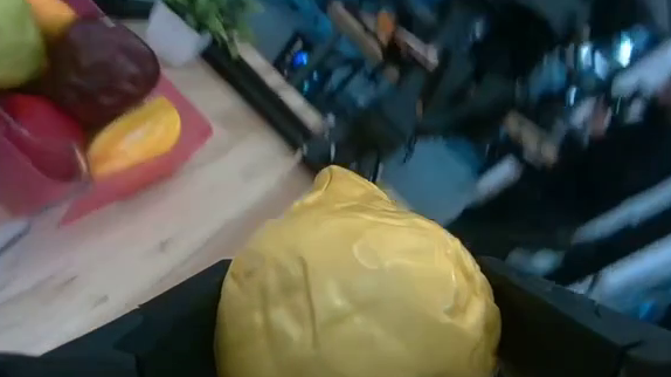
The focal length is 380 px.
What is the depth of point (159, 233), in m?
0.356
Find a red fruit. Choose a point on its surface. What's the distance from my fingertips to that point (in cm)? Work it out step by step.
Where the fingertips would meet: pixel (359, 275), depth ≈ 11.0 cm
Red fruit: pixel (53, 136), depth ≈ 26.8 cm
Forward = object depth − fingertip depth = 26.8 − 11.0 = 15.8 cm
Right of the fingertips ≈ -20.4 cm
Down from the fingertips ≈ -7.1 cm
Total distance = √(forward² + right² + down²) = √(15.8² + (-20.4)² + (-7.1)²) = 26.8 cm
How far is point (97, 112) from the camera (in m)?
0.298
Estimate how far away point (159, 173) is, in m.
0.372
